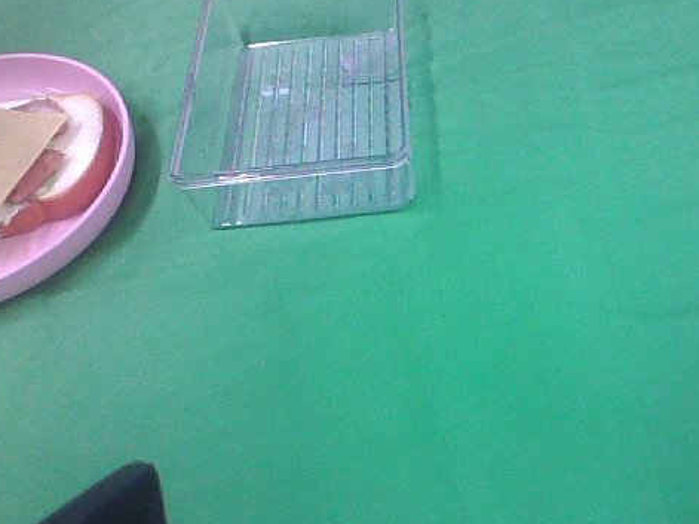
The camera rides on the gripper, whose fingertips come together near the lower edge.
To be level with the plate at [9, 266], the gripper must still advance 12.3 inches.
From the hand's current position, the plate is to the left.
